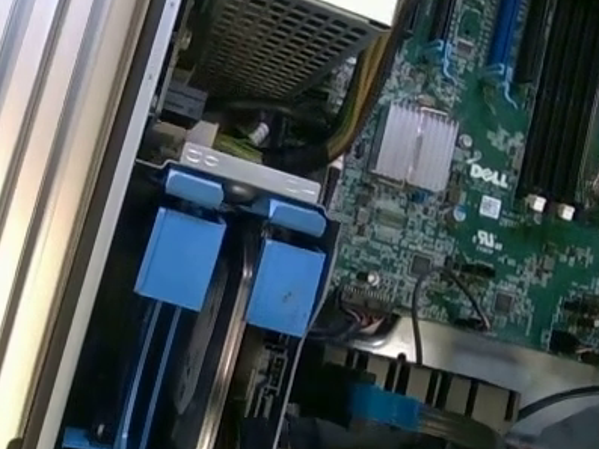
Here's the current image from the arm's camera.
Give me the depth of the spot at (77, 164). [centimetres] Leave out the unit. 31.1
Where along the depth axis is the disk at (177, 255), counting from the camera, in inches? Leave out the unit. 6.6
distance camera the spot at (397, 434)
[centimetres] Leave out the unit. 25.0
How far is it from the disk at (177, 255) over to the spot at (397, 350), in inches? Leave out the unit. 8.7
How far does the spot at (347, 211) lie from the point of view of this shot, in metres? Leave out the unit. 0.332
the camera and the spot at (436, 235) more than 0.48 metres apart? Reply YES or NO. NO
